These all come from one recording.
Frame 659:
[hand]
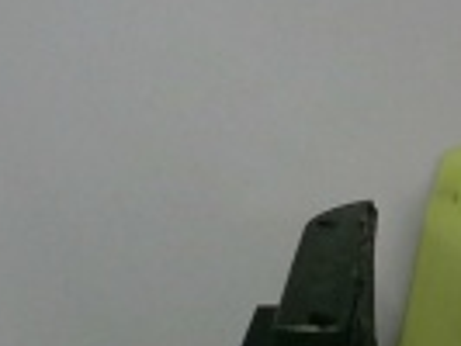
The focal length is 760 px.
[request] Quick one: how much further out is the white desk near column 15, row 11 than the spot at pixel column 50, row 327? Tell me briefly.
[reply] 30 millimetres, approximately.
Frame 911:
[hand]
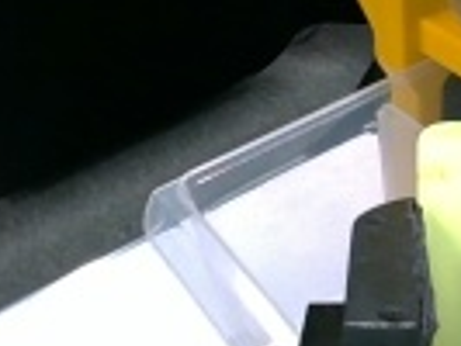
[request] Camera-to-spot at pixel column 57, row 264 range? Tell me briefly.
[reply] That's 1417 millimetres.
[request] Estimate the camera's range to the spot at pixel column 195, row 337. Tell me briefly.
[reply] It's roughly 425 millimetres from the lens.
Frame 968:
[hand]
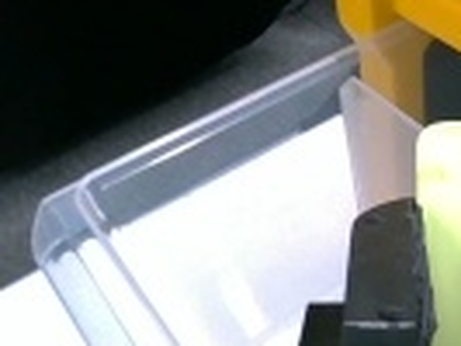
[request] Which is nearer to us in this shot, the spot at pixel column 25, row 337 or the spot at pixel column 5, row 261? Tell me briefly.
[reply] Closer: the spot at pixel column 25, row 337
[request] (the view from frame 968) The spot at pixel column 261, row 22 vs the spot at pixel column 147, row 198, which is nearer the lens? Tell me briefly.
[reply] The spot at pixel column 147, row 198.
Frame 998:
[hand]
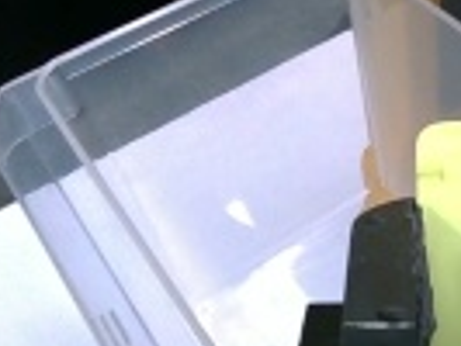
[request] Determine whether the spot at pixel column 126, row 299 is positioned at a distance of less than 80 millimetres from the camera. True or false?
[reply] False
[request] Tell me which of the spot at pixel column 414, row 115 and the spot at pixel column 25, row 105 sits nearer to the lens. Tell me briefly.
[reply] It's the spot at pixel column 25, row 105.
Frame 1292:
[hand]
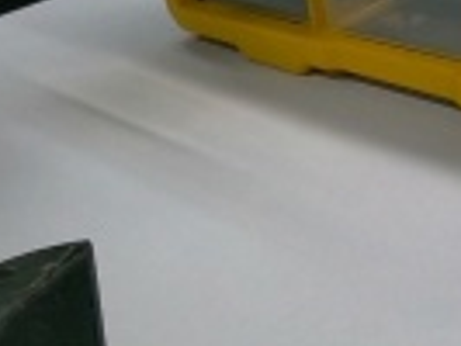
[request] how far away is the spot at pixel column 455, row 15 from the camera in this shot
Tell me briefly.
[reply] It's 335 millimetres away.
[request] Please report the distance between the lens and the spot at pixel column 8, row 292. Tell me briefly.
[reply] Depth: 86 millimetres.
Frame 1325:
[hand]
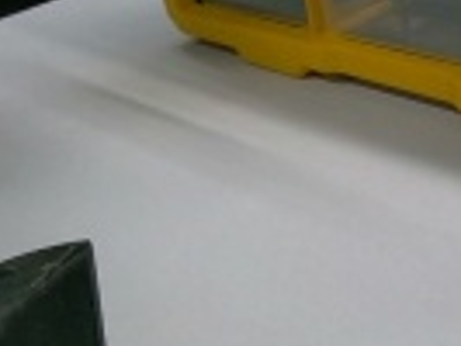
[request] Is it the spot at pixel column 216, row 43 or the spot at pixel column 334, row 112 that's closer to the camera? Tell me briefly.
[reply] That would be the spot at pixel column 334, row 112.
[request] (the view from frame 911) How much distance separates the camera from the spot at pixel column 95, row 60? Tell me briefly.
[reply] Its depth is about 1440 millimetres.
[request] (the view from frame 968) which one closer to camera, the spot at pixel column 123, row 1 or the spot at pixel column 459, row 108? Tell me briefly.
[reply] The spot at pixel column 459, row 108, it seems.
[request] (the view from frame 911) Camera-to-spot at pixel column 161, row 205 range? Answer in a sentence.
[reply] The camera is 204 millimetres from the spot at pixel column 161, row 205.
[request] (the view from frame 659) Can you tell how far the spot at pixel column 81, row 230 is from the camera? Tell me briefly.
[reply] Close to 134 millimetres.
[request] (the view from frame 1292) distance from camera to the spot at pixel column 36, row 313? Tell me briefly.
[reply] Close to 85 millimetres.
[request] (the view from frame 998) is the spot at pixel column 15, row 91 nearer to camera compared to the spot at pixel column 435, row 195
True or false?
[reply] False
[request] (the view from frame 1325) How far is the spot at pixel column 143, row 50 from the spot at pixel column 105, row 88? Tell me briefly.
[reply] Estimated: 56 millimetres.
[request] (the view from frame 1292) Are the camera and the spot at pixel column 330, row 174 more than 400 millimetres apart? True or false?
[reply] False
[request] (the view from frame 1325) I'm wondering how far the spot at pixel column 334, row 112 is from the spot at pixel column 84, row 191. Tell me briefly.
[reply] It comes to 125 millimetres.
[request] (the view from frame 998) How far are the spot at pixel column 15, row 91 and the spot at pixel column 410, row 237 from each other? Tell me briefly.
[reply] Approximately 80 millimetres.
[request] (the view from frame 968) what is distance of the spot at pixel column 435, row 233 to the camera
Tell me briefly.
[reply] Maybe 96 millimetres.
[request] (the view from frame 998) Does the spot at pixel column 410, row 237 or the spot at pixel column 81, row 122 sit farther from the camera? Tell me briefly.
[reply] The spot at pixel column 81, row 122 sits farther back.
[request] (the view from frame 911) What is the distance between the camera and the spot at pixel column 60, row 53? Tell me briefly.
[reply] Maybe 1399 millimetres.
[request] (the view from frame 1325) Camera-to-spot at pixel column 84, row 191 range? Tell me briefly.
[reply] I'd say 373 millimetres.
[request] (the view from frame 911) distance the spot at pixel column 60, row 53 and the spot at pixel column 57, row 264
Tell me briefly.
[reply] Approximately 367 millimetres.
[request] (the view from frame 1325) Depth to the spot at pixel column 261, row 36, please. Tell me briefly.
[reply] About 441 millimetres from the camera.
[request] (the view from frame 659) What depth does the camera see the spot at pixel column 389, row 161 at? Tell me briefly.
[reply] About 124 millimetres from the camera.
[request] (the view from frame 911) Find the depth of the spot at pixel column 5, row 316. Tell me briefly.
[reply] It's about 464 millimetres away.
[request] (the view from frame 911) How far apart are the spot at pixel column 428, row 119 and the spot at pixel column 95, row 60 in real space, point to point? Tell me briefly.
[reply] About 1248 millimetres apart.
